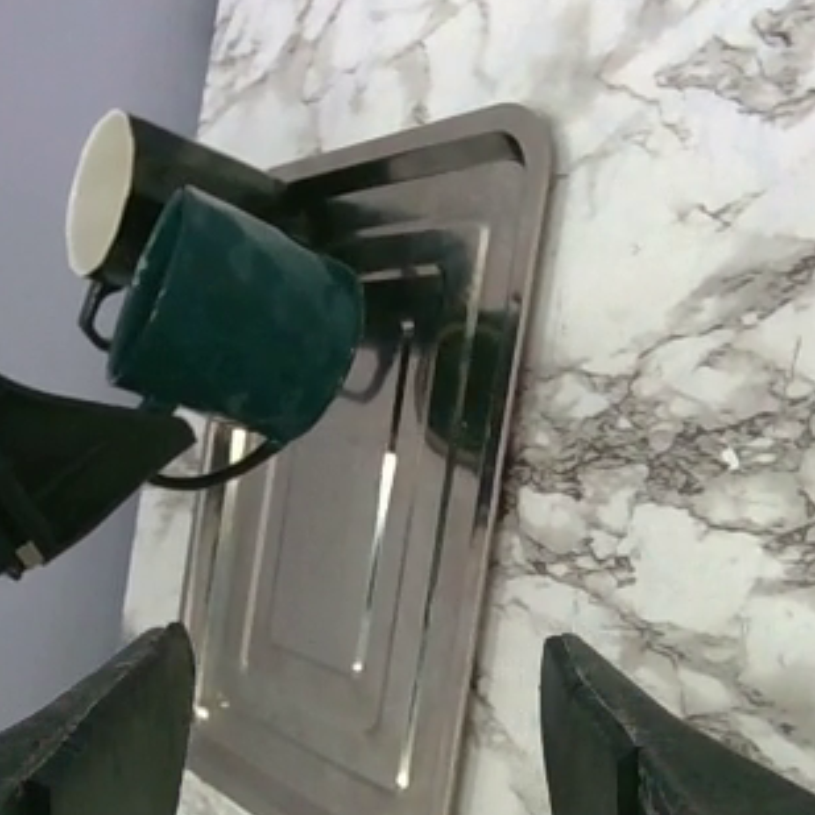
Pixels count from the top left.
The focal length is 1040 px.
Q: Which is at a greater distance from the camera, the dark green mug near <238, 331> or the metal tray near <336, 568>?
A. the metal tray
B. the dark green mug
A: A.
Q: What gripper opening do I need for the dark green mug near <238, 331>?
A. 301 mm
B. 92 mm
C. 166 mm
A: B.
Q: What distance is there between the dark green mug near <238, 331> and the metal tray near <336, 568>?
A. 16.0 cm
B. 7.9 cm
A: A.
